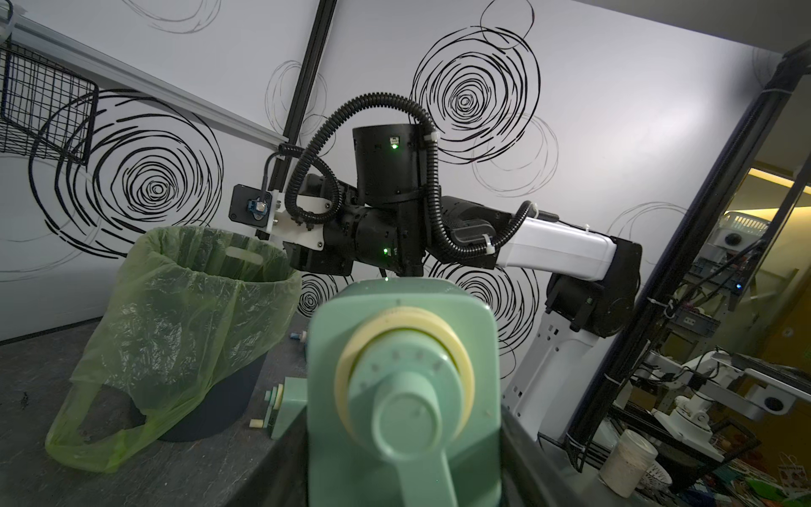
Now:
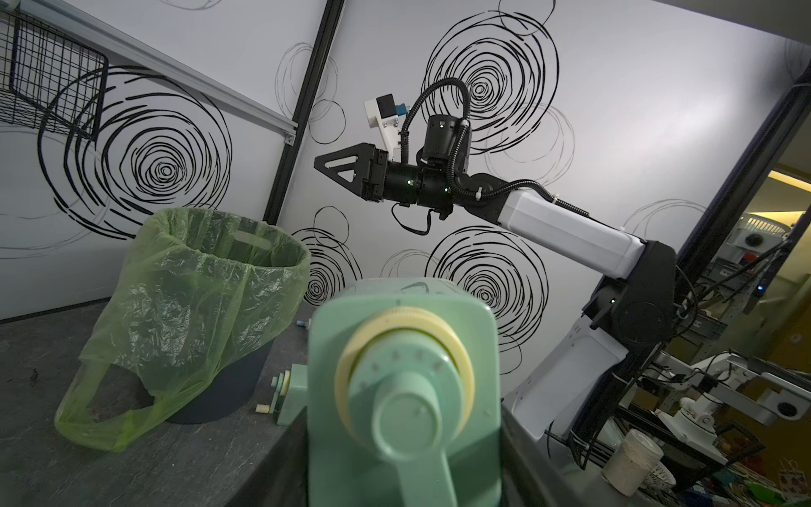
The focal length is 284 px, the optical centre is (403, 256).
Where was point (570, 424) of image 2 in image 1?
[566, 427]
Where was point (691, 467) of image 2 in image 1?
[690, 466]
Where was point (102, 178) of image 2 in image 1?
[93, 199]
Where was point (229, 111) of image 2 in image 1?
[220, 128]
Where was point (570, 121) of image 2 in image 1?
[552, 129]
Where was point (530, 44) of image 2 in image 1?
[512, 58]
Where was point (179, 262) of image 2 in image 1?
[170, 281]
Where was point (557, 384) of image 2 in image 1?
[547, 387]
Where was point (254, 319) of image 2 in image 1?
[245, 334]
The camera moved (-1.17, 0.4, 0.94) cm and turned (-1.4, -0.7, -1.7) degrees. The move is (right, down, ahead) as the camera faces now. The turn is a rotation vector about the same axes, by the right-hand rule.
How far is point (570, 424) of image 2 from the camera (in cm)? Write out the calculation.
Same point in image 1: (566, 427)
Lens distortion: small, but non-square pixels can throw off triangulation
Depth by eye ≈ 72.2 cm
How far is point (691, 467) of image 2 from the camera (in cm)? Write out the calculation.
Same point in image 1: (690, 466)
Lens distortion: small, but non-square pixels can throw off triangulation
Depth by eye ≈ 101.4 cm
